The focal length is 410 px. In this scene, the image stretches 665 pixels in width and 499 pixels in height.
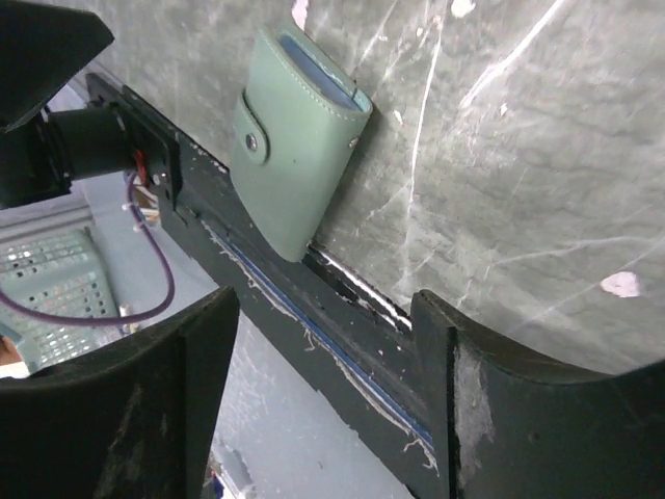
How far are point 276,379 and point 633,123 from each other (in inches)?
11.94

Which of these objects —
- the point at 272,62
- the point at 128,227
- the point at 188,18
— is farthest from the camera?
the point at 128,227

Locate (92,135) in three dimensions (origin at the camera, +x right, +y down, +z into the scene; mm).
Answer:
(-222, -100, 363)

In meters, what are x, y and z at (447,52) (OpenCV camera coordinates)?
(0.039, -0.070, 0.147)

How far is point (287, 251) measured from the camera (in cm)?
23.7

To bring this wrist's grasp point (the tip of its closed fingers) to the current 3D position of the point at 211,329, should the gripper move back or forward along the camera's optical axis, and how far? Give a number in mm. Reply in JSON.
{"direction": "back", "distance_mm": 31}

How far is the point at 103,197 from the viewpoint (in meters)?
0.60

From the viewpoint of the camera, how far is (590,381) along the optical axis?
1.71 inches

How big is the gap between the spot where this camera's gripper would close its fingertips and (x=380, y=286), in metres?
0.07

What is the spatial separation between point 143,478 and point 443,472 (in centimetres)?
7.1

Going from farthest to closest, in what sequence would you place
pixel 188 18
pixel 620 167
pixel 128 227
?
pixel 128 227
pixel 188 18
pixel 620 167

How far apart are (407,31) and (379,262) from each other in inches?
4.14

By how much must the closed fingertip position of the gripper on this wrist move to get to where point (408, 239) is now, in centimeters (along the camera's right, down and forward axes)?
(3.5, -2.0, 4.1)

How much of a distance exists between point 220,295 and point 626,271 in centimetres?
13.0

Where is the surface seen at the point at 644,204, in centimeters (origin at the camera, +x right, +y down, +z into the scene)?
(8.9, -1.2, 11.8)

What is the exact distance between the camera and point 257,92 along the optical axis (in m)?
0.20

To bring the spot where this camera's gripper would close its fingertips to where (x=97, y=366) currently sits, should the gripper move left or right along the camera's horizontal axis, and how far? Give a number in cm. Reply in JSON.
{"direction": "left", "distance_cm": 4.5}

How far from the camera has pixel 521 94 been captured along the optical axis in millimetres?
133

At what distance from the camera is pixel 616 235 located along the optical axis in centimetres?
12.6

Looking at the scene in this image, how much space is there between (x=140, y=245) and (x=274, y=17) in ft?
1.34

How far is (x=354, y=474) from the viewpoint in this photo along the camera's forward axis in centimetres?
29.7

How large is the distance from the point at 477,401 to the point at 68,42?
0.708ft

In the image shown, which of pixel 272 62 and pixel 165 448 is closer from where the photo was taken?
pixel 165 448

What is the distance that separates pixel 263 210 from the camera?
0.24m

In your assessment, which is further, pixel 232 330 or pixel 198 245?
pixel 198 245

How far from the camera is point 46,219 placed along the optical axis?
674mm

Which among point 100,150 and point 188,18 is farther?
point 100,150
